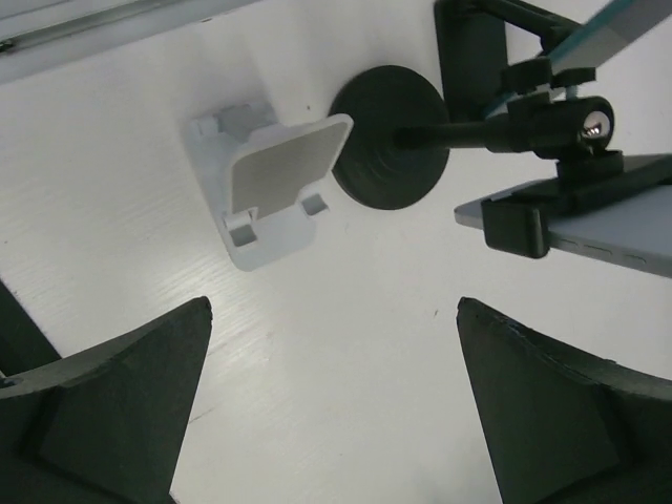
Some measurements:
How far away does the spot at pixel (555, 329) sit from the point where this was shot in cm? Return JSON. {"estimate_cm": 47.1}
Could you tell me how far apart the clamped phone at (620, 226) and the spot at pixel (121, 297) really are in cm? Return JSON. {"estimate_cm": 28.0}
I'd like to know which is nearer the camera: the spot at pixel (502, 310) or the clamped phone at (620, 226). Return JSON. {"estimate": "clamped phone at (620, 226)"}
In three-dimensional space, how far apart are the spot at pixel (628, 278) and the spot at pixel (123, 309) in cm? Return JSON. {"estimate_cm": 56.0}
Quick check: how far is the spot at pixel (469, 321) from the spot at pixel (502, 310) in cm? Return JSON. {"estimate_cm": 31.9}
